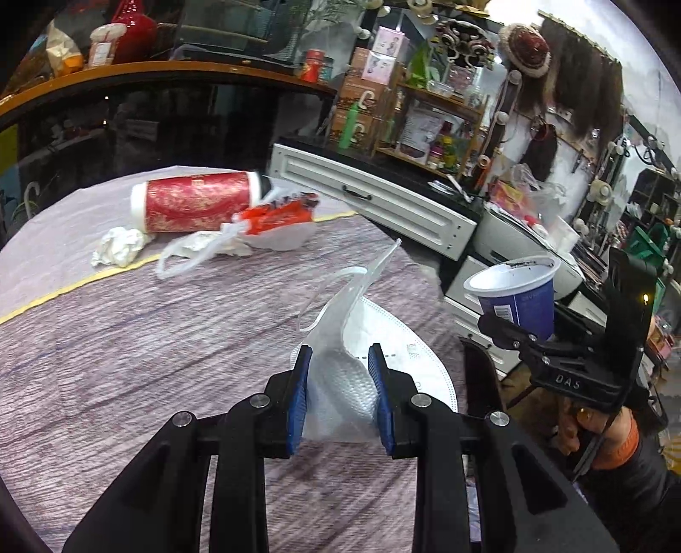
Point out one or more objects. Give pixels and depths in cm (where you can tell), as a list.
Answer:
- red canister (196,206): 25.5 cm
- table (128,340): 16.8 cm
- cup (524,297): 15.8 cm
- crumpled tissue (119,244): 21.8 cm
- white face mask (396,340)
- plastic bag (273,225): 27.0 cm

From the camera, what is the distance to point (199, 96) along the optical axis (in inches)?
47.68

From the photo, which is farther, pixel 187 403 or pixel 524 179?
pixel 524 179

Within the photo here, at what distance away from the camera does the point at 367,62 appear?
0.78m

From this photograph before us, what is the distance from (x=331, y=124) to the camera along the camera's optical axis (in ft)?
3.25

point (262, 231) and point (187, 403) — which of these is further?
point (262, 231)

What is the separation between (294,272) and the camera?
0.30m

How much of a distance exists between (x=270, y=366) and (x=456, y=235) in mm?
727

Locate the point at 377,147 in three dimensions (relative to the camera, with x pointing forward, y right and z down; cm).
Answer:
(89.5, 13.8, -52.8)

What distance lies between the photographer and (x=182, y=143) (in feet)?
4.07

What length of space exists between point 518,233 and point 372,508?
75.9 centimetres

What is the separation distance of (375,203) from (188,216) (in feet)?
2.19

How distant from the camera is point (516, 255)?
65.9cm

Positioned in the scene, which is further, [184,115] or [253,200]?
[184,115]

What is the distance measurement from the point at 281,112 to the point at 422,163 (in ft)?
2.94

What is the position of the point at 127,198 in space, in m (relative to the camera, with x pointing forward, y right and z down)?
(0.339, -0.393, -0.161)

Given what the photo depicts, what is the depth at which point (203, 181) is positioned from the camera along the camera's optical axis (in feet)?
0.85

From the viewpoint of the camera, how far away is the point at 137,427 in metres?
0.12
